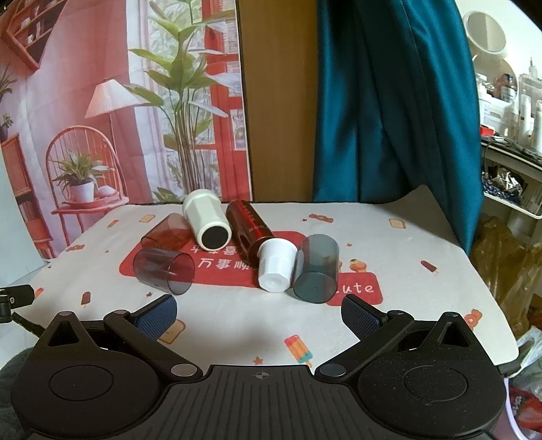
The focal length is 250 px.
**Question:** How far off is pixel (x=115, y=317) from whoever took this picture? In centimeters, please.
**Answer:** Close to 8.2 centimeters.

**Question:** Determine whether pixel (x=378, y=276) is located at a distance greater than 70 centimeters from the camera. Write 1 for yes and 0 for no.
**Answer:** 0

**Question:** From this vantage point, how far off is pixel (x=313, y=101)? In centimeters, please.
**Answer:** The camera is 56.2 centimeters from pixel (x=313, y=101).

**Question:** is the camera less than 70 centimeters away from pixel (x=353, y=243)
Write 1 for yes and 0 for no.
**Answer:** 1

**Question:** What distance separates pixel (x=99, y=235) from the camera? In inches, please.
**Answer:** Somewhere near 23.1 inches.

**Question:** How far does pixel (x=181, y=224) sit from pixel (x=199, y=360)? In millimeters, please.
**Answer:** It comes to 299 millimeters.

